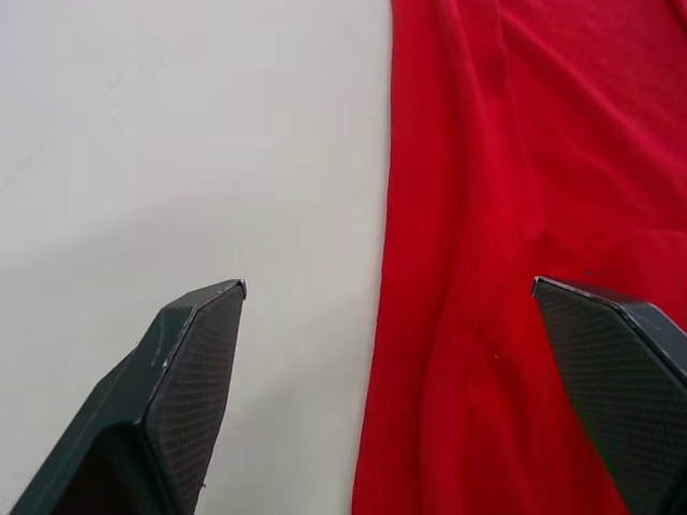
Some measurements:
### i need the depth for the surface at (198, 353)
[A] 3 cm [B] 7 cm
B

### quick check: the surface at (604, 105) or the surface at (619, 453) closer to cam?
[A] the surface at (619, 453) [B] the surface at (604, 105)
A

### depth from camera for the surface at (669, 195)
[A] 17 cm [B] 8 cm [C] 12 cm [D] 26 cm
A

